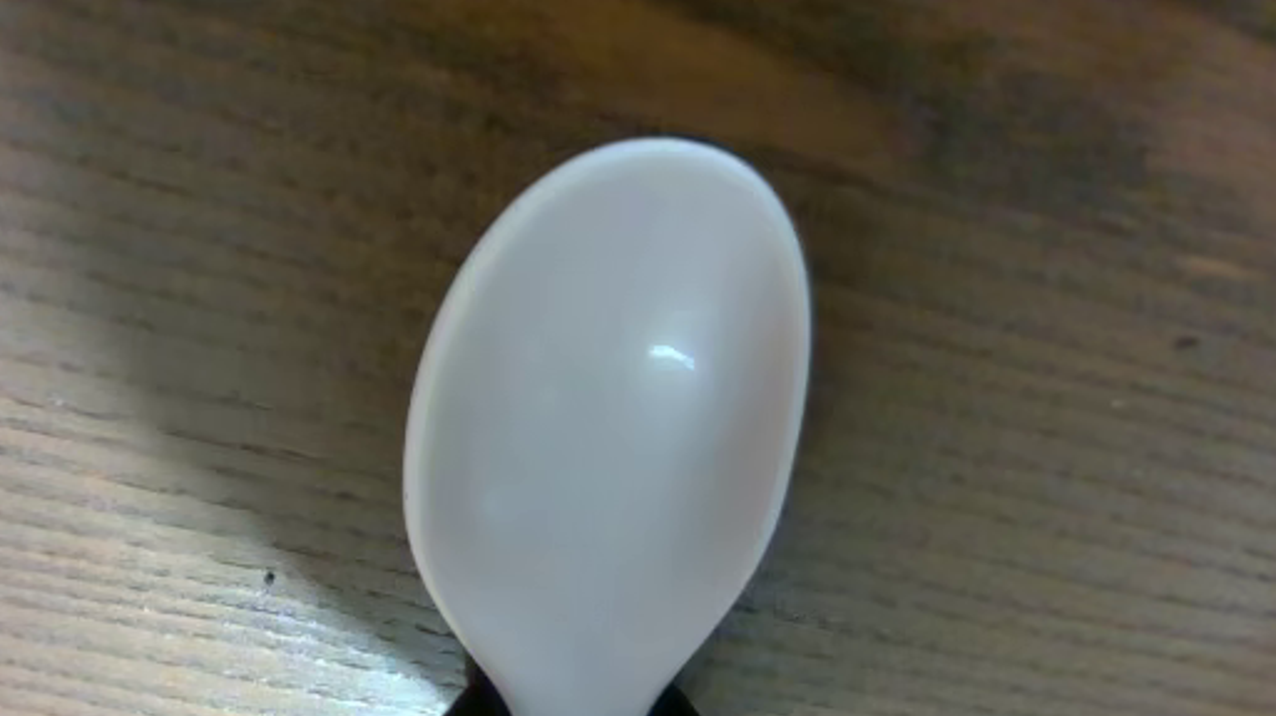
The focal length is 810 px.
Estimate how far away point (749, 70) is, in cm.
5.9
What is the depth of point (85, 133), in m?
0.061
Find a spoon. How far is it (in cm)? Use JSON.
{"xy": [613, 374], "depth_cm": 6.9}
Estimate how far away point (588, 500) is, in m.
0.075
